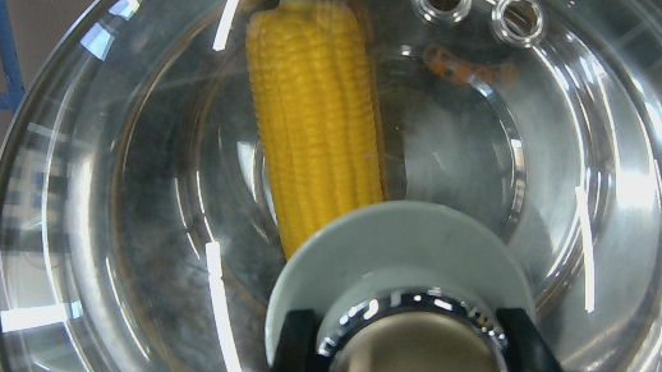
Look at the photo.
How far must I translate sideways so my jaws align with the yellow corn at (308, 62)?
3.2 cm to the left
Depth reading at the yellow corn at (308, 62)?
About 22.7 cm
